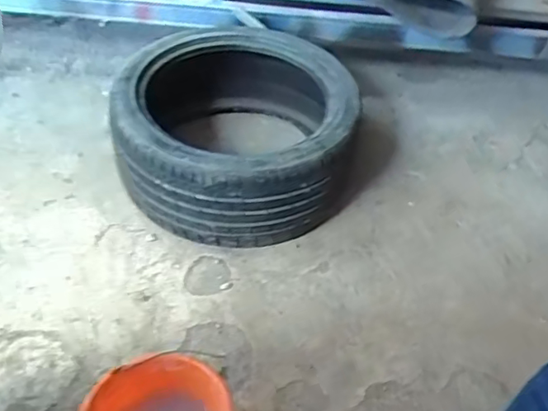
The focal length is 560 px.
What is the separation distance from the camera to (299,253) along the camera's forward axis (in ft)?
4.51

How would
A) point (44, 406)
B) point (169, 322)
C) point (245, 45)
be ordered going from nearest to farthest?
1. point (44, 406)
2. point (169, 322)
3. point (245, 45)

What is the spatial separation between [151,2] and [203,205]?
27.23 inches

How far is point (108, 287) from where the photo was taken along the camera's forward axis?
124.7 centimetres

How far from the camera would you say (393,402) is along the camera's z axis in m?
1.13

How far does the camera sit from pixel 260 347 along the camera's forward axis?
116.9 cm

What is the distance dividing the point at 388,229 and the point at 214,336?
1.832ft

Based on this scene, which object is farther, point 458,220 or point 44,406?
point 458,220

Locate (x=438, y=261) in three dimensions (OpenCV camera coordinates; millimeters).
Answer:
(393, 133, 1333)

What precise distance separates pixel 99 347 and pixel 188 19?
0.91 m

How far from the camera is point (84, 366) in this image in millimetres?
1123

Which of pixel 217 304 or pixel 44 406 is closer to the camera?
pixel 44 406

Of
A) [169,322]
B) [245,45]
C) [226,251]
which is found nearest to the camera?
[169,322]

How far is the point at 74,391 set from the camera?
3.576 feet

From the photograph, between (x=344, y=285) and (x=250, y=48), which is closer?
(x=344, y=285)

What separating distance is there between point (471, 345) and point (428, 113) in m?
0.76

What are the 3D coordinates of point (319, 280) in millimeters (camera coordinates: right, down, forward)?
(106, 173, 1297)

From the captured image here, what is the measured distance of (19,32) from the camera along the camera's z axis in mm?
1743

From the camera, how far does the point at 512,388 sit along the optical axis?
1.16 meters

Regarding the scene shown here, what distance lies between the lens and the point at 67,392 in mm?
1083

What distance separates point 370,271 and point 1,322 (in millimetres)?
815

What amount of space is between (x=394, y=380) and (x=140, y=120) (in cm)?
77.4

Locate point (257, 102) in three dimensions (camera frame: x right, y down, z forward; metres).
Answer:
(-0.048, -0.306, 1.662)
